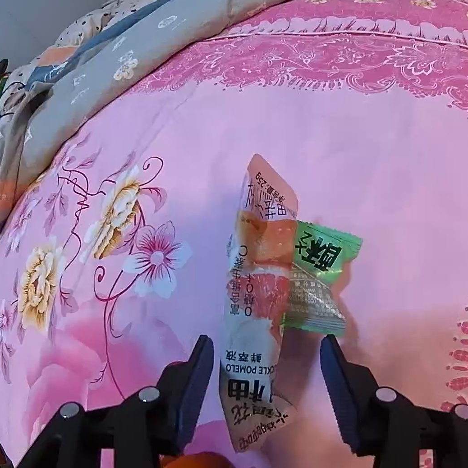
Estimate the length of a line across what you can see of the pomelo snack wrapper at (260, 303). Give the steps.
Actual span ≈ 2.5 cm
Edges: (226, 303), (287, 303)
Span in pixels = 287 − 226 = 61 px
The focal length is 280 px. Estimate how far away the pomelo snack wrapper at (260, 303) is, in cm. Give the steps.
Depth = focal length × actual span ÷ span in pixels = 280 × 2.5 ÷ 61 = 11.5 cm
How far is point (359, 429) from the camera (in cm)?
6.7
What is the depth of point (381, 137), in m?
0.17
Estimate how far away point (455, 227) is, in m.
0.13
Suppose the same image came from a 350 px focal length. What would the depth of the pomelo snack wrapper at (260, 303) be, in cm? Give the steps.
Depth = focal length × actual span ÷ span in pixels = 350 × 2.5 ÷ 61 = 14.3 cm
